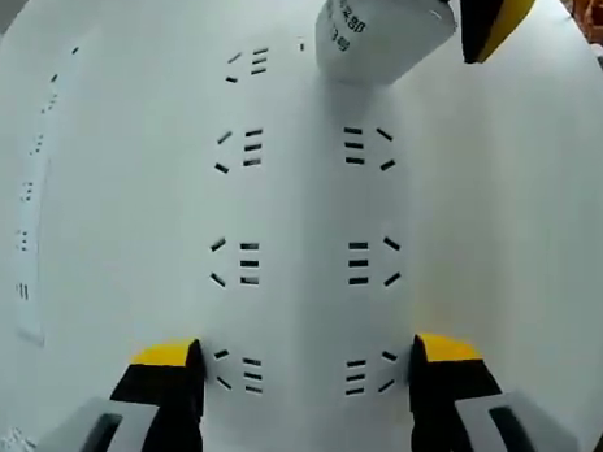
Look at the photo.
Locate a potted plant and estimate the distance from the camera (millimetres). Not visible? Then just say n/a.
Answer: n/a
